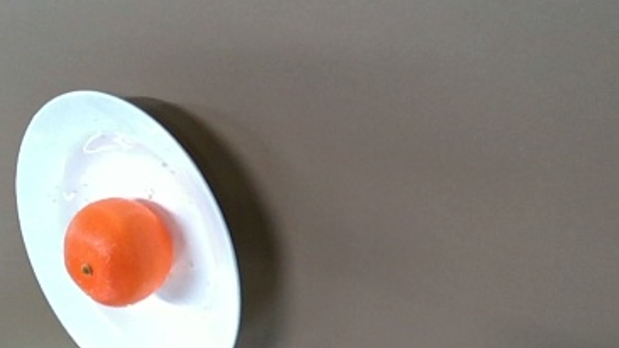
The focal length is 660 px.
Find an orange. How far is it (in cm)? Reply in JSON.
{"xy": [117, 245], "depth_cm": 41.9}
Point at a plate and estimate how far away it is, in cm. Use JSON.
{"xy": [90, 147], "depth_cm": 46.5}
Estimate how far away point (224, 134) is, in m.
0.405
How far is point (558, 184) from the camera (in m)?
0.292
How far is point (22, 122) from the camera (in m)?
0.536
